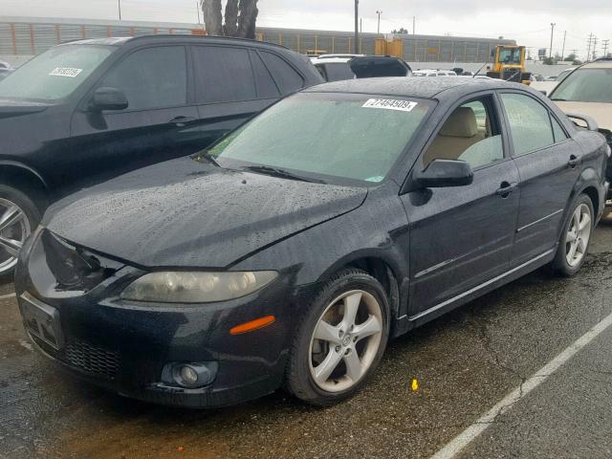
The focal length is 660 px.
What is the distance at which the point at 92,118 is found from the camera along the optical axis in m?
4.96

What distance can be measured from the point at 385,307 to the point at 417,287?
29 cm

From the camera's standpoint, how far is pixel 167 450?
2.81 metres

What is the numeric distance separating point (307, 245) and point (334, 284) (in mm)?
227

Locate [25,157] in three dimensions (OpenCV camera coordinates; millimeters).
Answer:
(-1993, -513, 4672)

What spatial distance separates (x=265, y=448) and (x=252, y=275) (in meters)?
0.76

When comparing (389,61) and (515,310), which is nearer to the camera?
(515,310)

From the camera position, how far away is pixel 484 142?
4.16 metres

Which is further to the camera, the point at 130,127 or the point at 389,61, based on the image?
the point at 389,61

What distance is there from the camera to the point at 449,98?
3918 millimetres

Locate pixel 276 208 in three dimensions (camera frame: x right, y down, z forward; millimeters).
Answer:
(-137, -97, 3098)

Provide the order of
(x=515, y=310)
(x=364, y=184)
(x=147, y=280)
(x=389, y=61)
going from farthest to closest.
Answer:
(x=389, y=61)
(x=515, y=310)
(x=364, y=184)
(x=147, y=280)

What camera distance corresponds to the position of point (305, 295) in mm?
2895

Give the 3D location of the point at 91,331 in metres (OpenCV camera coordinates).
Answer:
(-0.90, 0.43, 2.76)

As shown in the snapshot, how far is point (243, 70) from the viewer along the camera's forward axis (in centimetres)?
605

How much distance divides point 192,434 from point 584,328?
105 inches

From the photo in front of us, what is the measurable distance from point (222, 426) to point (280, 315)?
24.7 inches

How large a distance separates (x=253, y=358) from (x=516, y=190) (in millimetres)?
2223

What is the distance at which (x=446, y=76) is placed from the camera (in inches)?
182

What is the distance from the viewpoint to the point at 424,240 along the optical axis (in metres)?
3.51

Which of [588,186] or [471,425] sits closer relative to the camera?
[471,425]

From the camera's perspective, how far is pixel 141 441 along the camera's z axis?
287 cm

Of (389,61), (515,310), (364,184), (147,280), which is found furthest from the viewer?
(389,61)
